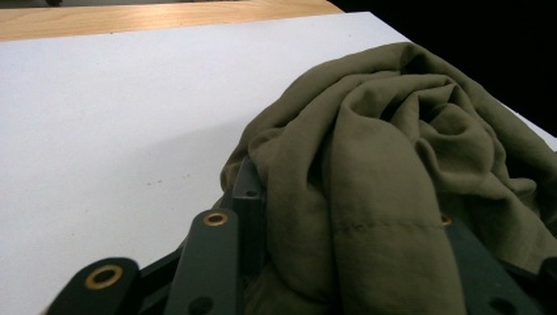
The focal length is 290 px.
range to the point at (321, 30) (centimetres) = 38.2
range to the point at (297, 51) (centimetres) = 32.9
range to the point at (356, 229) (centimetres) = 6.1
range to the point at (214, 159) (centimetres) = 20.0
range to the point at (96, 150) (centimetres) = 18.1
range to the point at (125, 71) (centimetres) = 23.4
